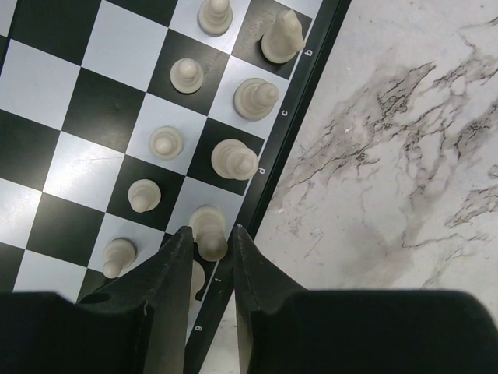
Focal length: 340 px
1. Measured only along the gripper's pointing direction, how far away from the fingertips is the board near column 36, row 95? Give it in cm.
5.3 centimetres
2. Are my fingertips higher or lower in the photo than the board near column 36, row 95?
lower
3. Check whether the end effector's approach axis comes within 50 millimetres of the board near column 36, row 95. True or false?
false
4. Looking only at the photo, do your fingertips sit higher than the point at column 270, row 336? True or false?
true
